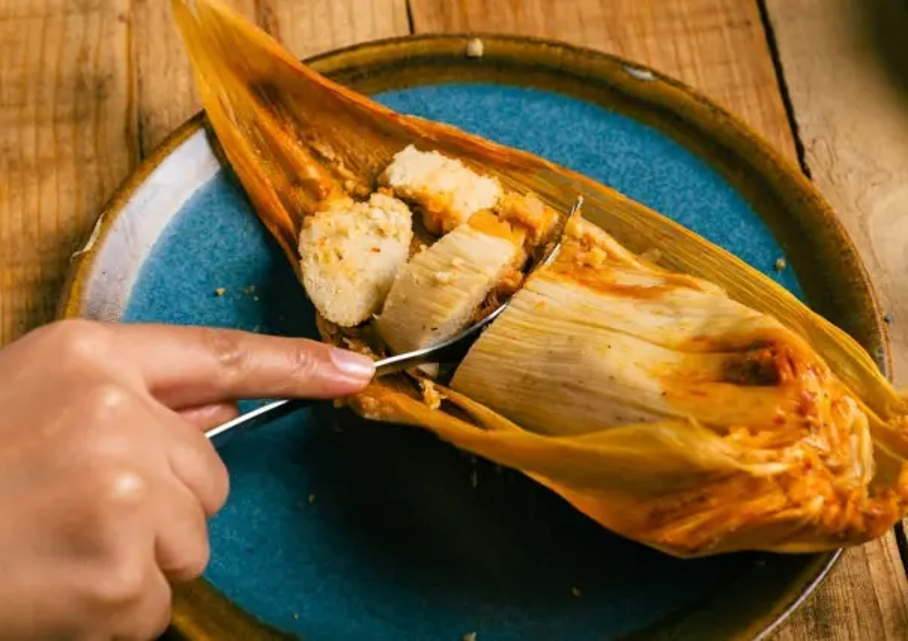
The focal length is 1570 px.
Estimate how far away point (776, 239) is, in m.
0.536
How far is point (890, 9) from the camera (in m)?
0.630
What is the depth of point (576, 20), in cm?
62.4
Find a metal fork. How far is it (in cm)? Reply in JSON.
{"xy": [394, 361], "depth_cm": 48.4}
